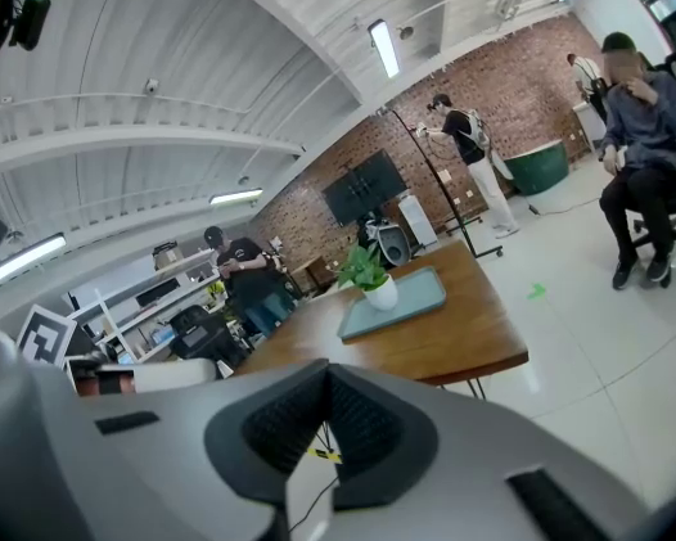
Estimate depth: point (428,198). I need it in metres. 3.111 m.
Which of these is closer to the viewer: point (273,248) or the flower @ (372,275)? The flower @ (372,275).
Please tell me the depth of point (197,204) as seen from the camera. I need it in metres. 2.956 m.
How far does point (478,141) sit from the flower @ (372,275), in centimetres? 225.3 cm.
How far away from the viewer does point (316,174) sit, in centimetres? 366.6 cm.
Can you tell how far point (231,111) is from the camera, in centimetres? 171.2 cm.
